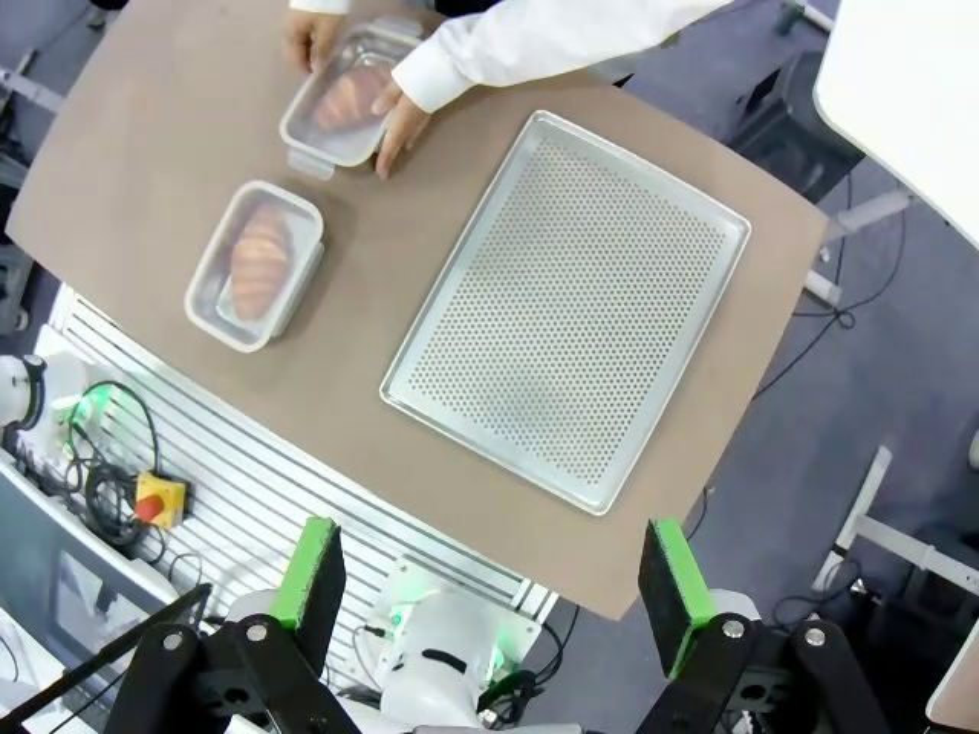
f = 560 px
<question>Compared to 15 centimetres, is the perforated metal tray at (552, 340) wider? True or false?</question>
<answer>true</answer>
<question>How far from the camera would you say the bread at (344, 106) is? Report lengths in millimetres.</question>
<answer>around 641 millimetres</answer>
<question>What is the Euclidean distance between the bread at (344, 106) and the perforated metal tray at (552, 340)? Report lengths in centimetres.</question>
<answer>around 40.3 centimetres</answer>
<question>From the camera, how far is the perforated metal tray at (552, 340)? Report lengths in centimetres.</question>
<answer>around 64.5 centimetres</answer>
